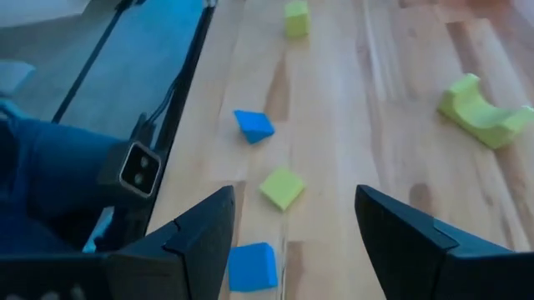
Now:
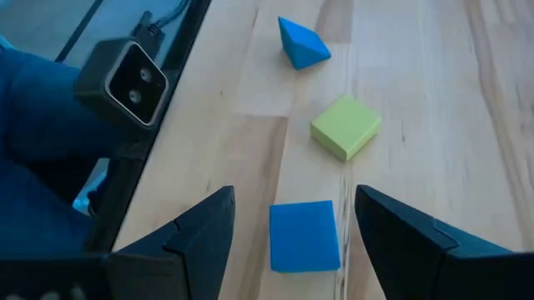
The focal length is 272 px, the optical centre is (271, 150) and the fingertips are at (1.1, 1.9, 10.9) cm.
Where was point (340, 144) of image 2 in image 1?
[277, 201]
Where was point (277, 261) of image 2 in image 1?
[235, 284]
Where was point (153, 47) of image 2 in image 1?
[148, 136]
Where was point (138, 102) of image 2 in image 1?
[141, 181]
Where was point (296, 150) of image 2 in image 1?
[251, 205]
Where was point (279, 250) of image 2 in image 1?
[236, 277]
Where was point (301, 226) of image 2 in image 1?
[250, 260]
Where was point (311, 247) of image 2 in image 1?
[256, 273]
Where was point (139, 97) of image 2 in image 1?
[142, 177]
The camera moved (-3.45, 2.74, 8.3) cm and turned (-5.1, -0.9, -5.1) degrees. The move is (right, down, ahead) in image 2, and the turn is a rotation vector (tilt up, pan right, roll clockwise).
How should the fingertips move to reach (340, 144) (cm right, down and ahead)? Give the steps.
Same point in image 1: (277, 201)
Lens distortion: small
Without the rotation = (277, 201) rotated by (5.1, 0.9, 5.1) degrees = (278, 177)
Shift in x = 278 - 340 = -62 px
Pixels from centre = 278 - 271 = 7 px
Depth = (focal length * move right - pixels from centre * move ahead) / shift = (272 * (-3.45) - 7 * 8.3) / (-62) = (-938.4 - 58.1) / (-62) = -996.5 / (-62) = 16.1 cm
Right of the camera = (x - centre x) * depth / focal length = (340 - 271) * 16.1 / 272 = 4.1 cm
Down from the camera = (y - centre y) * depth / focal length = (144 - 150) * 16.1 / 272 = -0.4 cm
Offset = (right, down, depth) - fingertips = (4.1, -0.4, 16.1) - (1.1, 1.9, 10.9) = (3.0, -2.3, 5.2) cm
Would the fingertips close on that exact spot? no
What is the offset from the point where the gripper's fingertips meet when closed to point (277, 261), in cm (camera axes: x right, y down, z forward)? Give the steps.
Same point in image 1: (235, 284)
Lens distortion: small
Without the rotation = (235, 284) rotated by (5.1, 0.9, 5.1) degrees = (230, 252)
Shift in x = 230 - 277 = -47 px
Pixels from centre = 230 - 271 = -41 px
Depth = (focal length * move right - pixels from centre * move ahead) / shift = (272 * (-3.45) - (-41) * 8.3) / (-47) = (-938.4 - (-340.3)) / (-47) = -598.1 / (-47) = 12.7 cm
Right of the camera = (x - centre x) * depth / focal length = (277 - 271) * 12.7 / 272 = 0.3 cm
Down from the camera = (y - centre y) * depth / focal length = (261 - 150) * 12.7 / 272 = 5.2 cm
Offset = (right, down, depth) - fingertips = (0.3, 5.2, 12.7) - (1.1, 1.9, 10.9) = (-0.8, 3.3, 1.8) cm
Would the fingertips close on that exact spot? no
